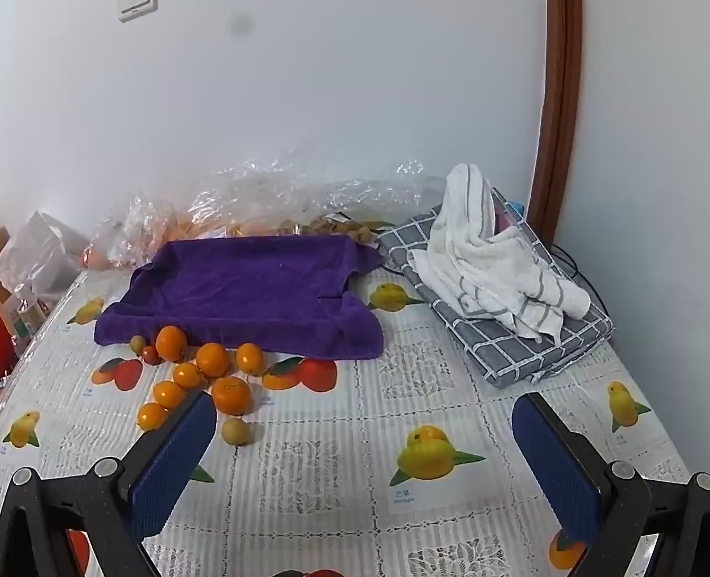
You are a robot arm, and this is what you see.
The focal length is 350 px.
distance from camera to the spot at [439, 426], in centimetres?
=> ~31.4 centimetres.
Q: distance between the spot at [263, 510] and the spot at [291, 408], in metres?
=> ~0.114 metres.
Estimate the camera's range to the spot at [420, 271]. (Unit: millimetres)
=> ~457 millimetres.
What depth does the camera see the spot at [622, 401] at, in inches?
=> ~12.0 inches.
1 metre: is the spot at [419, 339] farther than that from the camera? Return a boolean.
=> False
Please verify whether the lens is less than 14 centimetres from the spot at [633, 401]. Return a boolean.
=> False
